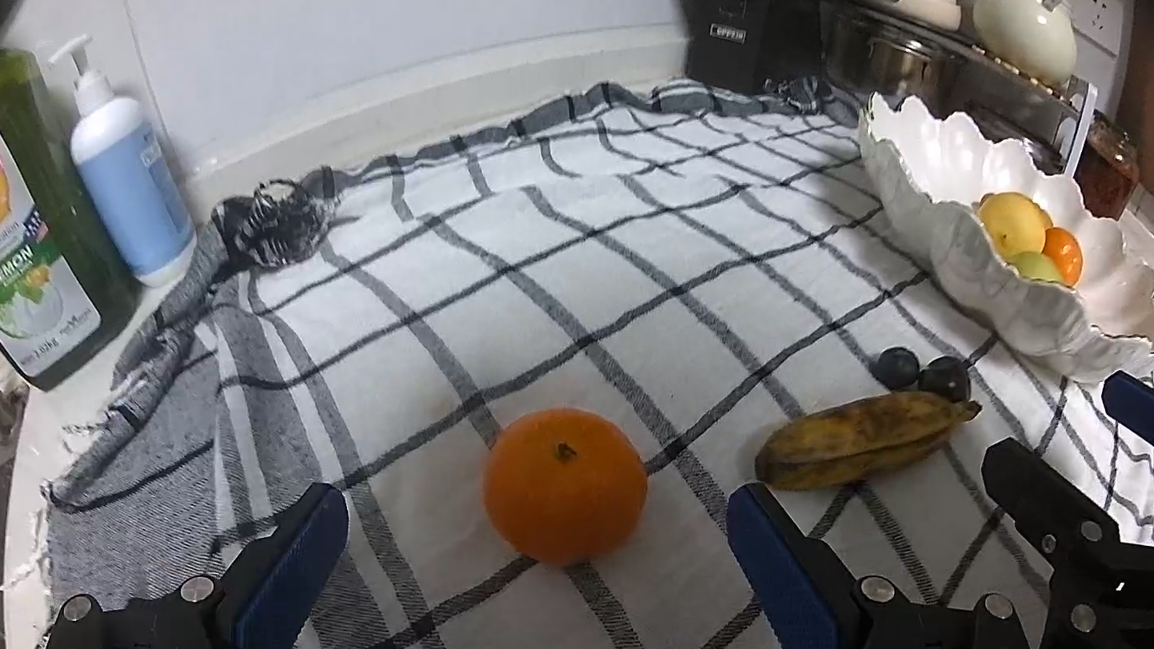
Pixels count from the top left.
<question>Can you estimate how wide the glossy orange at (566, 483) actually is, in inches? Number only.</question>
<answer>1.8</answer>
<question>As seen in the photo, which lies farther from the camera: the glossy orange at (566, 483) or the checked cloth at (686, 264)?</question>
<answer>checked cloth</answer>
